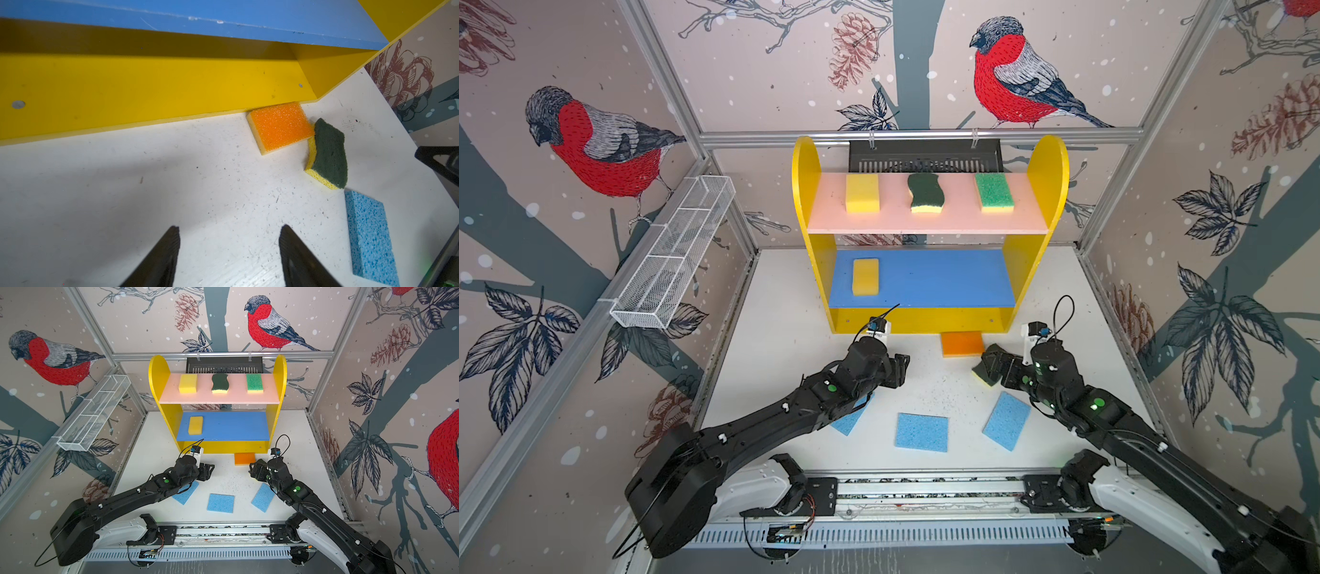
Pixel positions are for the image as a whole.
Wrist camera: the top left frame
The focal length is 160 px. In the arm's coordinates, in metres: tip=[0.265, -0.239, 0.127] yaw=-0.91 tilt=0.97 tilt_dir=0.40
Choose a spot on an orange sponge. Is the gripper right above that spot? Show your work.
Orange sponge: at (281, 126)
Where the gripper would land: (195, 227)
Error right in the picture ≈ 0.130 m
Error up in the picture ≈ 0.143 m
Picture right, in the arm's axes = (cos(yaw), sin(yaw)) = (cos(-0.91), sin(-0.91)) = (0.614, -0.790)
Picture up, in the arm's axes = (-sin(yaw), cos(yaw)) = (0.790, 0.614)
Move = error right × picture right + error up × picture up = 0.130 × (0.614, -0.790) + 0.143 × (0.790, 0.614) = (0.193, -0.015) m
New position = tip + move = (0.265, -0.239) + (0.193, -0.015) = (0.458, -0.254) m
Distance to move = √(0.193² + (-0.015)²) = 0.194 m
Lined up (within 0.02 m)? 0.194 ≥ 0.02, so no
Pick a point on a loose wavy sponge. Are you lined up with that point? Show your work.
Loose wavy sponge: at (329, 154)
Where the gripper would land: (195, 227)
Error right in the picture ≈ 0.223 m
Error up in the picture ≈ 0.106 m
Picture right, in the arm's axes = (cos(yaw), sin(yaw)) = (cos(-0.91), sin(-0.91)) = (0.614, -0.790)
Picture up, in the arm's axes = (-sin(yaw), cos(yaw)) = (0.790, 0.614)
Move = error right × picture right + error up × picture up = 0.223 × (0.614, -0.790) + 0.106 × (0.790, 0.614) = (0.221, -0.111) m
New position = tip + move = (0.265, -0.239) + (0.221, -0.111) = (0.486, -0.350) m
Distance to move = √(0.221² + (-0.111)²) = 0.247 m
Lined up (within 0.02 m)? 0.247 ≥ 0.02, so no
